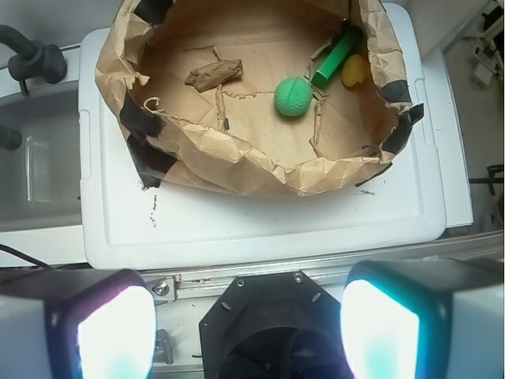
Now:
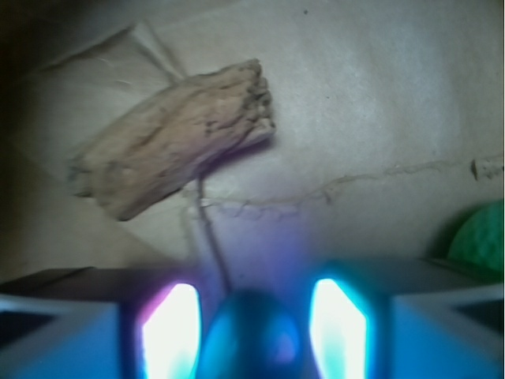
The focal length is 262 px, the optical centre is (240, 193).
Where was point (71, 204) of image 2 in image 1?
[182, 86]
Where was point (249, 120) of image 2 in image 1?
[237, 70]
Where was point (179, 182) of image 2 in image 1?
[217, 83]
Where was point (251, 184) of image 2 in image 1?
[234, 89]
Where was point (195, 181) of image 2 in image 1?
[221, 84]
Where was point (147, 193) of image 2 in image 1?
[209, 83]
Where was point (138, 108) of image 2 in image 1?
[213, 63]
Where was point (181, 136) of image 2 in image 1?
[222, 70]
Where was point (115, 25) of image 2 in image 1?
[206, 43]
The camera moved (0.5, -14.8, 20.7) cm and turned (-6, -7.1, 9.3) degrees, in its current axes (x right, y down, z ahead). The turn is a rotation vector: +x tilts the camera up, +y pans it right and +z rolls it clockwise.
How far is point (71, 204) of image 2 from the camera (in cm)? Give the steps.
In image 1: (182, 86)
Lens distortion: too large to triangulate
Depth: about 8.4 cm
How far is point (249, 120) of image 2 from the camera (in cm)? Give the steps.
In image 1: (237, 70)
Lens distortion: small
With the camera's turn undone = (237, 70) rotated by (6, 7.1, -9.3) degrees = (247, 34)
Disparity in y = 34 - 120 = -86 px
Pixels from centre = 34 - 193 = -159 px
Depth = (focal length * move down - pixels from centre * move ahead) / disparity = (262 * (-14.8) - (-159) * 20.7) / (-86) = (-3877.6 - (-3291.3)) / (-86) = -586.3 / (-86) = 6.8 cm
